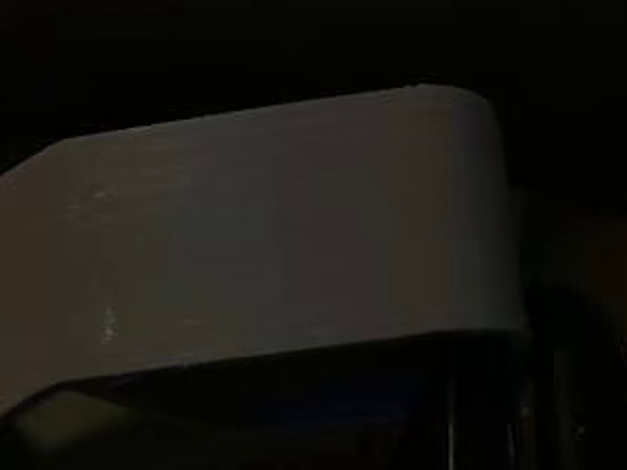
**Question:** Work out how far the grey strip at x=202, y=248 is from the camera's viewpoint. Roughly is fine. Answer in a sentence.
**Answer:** The grey strip at x=202, y=248 is at a depth of 9 cm.

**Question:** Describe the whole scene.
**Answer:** The photo is very dark, and a wide, dull grey-brown band with a rounded right end fills much of the middle. It has a few small pale marks on its left part. Around it are mostly black areas, with dim shapes at the lower right and faint colour below.

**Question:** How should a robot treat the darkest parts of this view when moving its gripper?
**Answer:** Move slowly and get more light first, since whatever is in the dark areas can't be made out.

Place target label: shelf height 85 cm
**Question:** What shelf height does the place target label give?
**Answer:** 85 cm

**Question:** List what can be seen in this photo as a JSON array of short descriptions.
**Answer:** ["wide grey-brown band with a rounded right end", "dark upright shapes at the lower right", "faint blue patch below the band", "dim greenish-brown patch at the lower left"]

